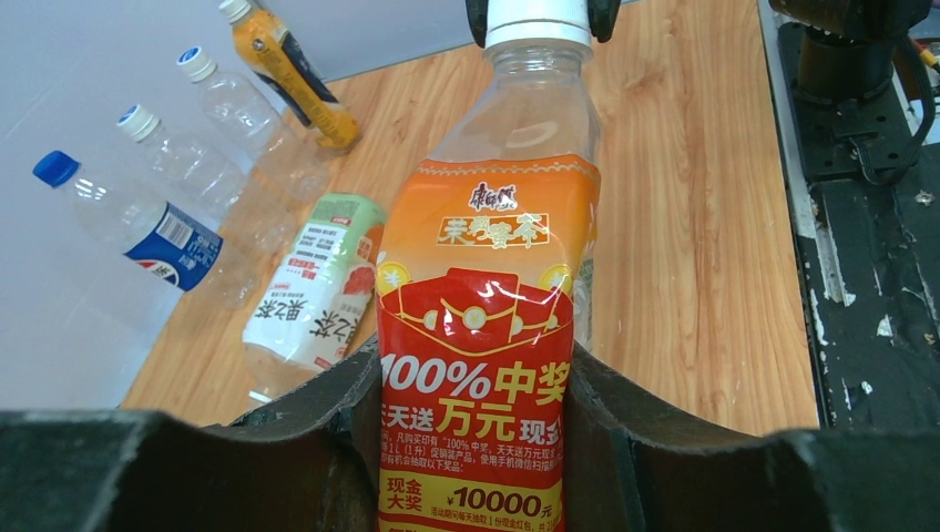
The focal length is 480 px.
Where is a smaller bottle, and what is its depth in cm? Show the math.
Location: (129, 218)
Edges: (127, 256), (161, 198)
Size in the image = sqrt((161 - 127)^2 + (256 - 198)^2) = 67 px
Real size: about 6.7 cm
Depth = focal length * real size / size in the image = 480 * 6.7 / 67 = 48.0 cm
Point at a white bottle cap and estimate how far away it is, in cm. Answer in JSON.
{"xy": [139, 122], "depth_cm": 46.5}
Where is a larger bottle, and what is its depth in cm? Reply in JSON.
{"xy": [488, 243], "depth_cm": 9.7}
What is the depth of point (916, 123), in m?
0.37
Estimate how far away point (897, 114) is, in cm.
37.2
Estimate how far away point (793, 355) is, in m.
0.32
